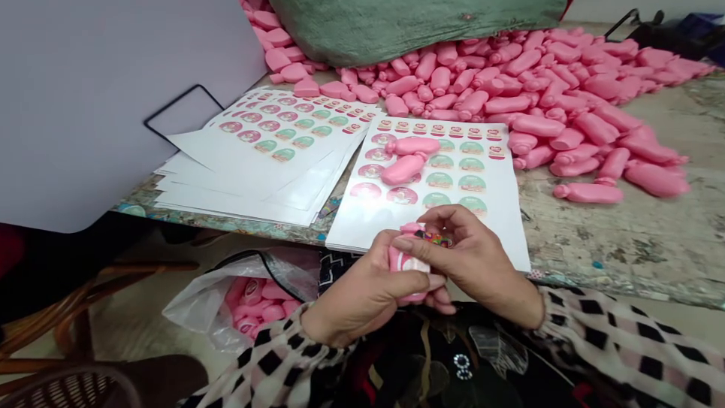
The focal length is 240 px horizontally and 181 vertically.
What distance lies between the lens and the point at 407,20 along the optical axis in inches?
15.86

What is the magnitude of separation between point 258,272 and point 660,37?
1107 mm

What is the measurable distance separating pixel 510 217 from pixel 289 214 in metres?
0.313

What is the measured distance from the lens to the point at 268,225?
0.366 meters

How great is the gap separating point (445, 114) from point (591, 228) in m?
0.344

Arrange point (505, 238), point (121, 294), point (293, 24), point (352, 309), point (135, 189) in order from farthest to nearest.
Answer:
point (121, 294), point (293, 24), point (135, 189), point (505, 238), point (352, 309)

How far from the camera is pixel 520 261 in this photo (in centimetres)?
27.7

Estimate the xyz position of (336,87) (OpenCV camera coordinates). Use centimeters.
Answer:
(-5.9, -35.6, 50.8)

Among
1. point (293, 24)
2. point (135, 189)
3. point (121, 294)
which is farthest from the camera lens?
point (121, 294)

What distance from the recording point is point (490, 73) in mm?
445

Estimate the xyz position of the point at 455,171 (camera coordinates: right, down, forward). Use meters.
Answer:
(0.147, -0.068, 0.352)

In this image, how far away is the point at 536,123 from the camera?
333 millimetres

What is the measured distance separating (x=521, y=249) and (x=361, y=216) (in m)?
0.208

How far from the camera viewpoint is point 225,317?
523 millimetres

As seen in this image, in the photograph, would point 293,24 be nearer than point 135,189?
No

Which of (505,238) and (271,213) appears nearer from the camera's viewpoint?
(505,238)

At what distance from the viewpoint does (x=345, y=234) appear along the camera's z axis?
319mm

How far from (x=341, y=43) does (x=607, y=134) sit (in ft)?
1.791

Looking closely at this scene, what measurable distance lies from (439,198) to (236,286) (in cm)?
51.0

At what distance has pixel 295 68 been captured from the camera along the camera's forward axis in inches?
21.22

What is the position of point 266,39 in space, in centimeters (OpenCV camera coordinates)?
(-24.5, -55.7, 55.9)

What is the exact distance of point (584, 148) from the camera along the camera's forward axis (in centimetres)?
32.3

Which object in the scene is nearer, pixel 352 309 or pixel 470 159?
pixel 352 309
